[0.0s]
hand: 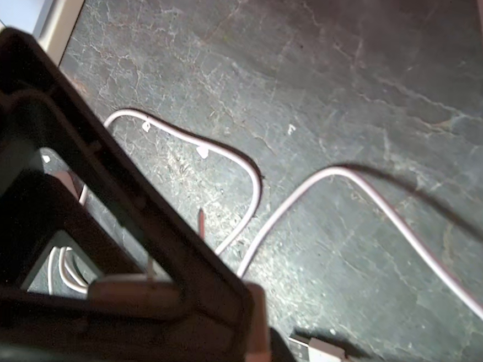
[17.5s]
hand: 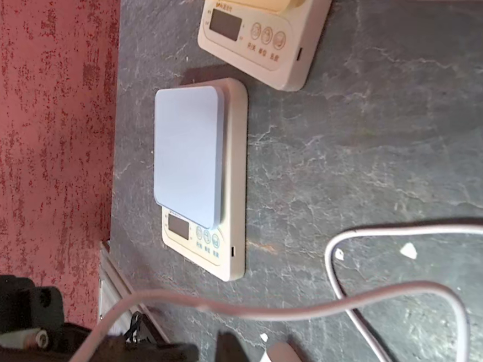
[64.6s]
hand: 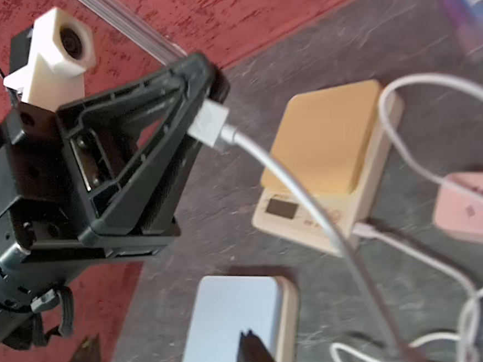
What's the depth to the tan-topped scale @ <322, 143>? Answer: 43.8 centimetres
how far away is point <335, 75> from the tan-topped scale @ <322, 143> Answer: 13.2 centimetres
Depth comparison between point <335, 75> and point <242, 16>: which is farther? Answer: Point <242, 16>
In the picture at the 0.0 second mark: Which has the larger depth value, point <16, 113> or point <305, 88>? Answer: Point <305, 88>
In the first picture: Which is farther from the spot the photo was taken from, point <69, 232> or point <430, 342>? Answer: Point <430, 342>
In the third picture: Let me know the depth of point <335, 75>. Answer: 52.6 centimetres
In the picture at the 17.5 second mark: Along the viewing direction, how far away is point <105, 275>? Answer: 70.3 centimetres
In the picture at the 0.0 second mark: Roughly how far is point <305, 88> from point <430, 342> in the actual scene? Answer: 13.9 centimetres
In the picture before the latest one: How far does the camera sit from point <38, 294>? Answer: 15.6 centimetres
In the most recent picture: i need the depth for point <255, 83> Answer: 66.4 centimetres
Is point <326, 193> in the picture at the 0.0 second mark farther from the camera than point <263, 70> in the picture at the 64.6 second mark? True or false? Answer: False
